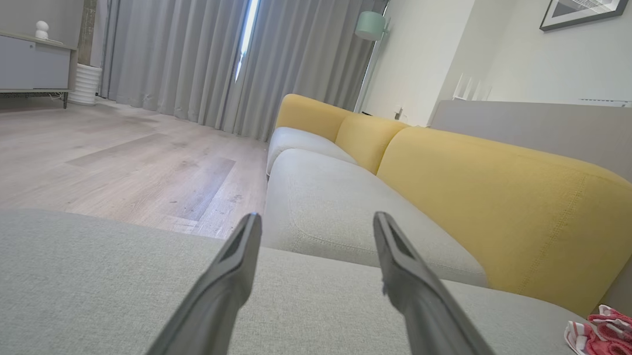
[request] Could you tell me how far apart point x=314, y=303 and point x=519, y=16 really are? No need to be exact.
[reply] Close to 85 in.
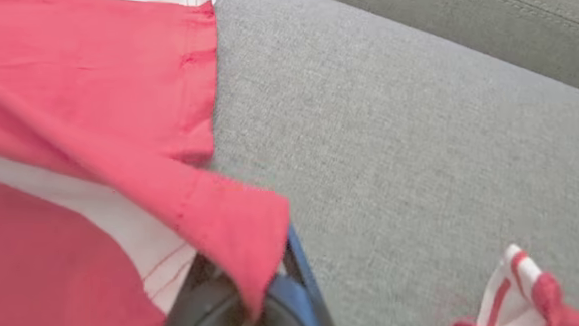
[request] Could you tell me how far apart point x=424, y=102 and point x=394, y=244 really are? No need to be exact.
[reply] Close to 4 in.
